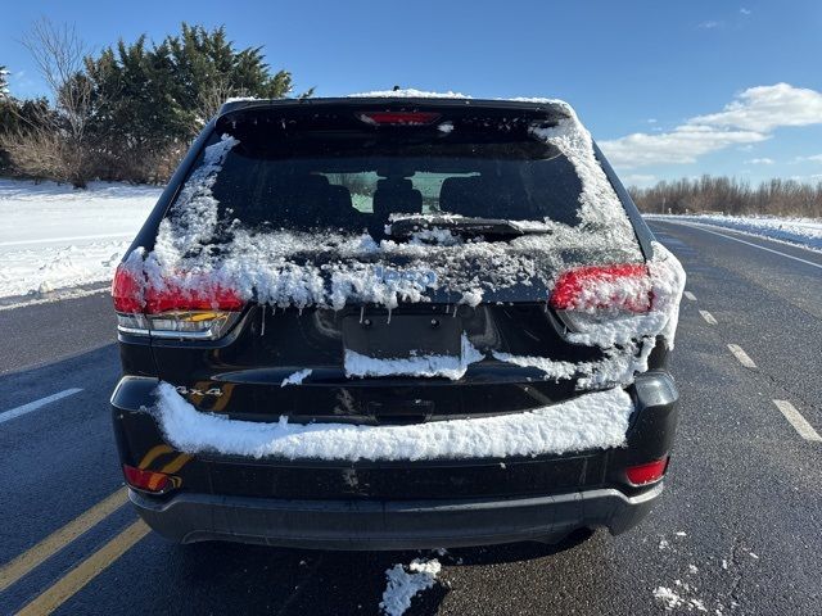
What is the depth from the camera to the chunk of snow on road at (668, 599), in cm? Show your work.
Edges: (656, 588), (680, 608)
True size across the view ≈ 12.1 cm
Size in pixels = √((680 − 656)² + (608 − 588)²) = 31 px
Focal length ≈ 590 px
Distance from the camera = focal length × true size ÷ size in pixels = 590 × 12.1 ÷ 31 = 230.3 cm
